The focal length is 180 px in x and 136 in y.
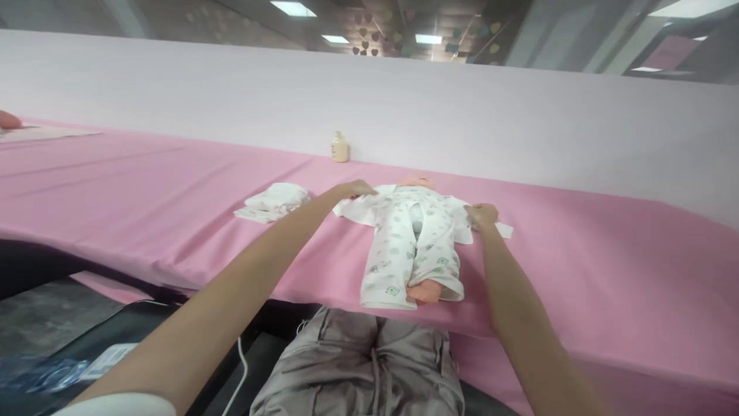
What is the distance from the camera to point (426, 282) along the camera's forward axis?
295 millimetres

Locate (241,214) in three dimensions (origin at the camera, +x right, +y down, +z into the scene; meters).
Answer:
(-0.317, 0.022, 0.480)

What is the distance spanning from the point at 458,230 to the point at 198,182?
81.8cm

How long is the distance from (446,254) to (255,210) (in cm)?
46.1

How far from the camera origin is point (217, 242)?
0.408 m

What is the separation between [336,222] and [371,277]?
21.7 cm

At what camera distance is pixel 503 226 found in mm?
471

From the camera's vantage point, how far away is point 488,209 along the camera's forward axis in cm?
41.6

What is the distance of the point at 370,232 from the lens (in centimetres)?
43.5

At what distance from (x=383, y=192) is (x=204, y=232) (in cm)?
41.8

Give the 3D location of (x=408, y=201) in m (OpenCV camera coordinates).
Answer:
(0.090, -0.019, 0.413)

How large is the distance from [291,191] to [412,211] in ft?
1.114

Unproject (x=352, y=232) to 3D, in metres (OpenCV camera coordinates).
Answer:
(-0.039, 0.076, 0.437)

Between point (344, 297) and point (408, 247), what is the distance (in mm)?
156

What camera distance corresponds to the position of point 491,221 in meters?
0.384

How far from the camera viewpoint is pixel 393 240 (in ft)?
1.125

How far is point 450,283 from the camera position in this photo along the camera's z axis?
0.954ft

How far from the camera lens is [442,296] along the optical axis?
29.0 cm
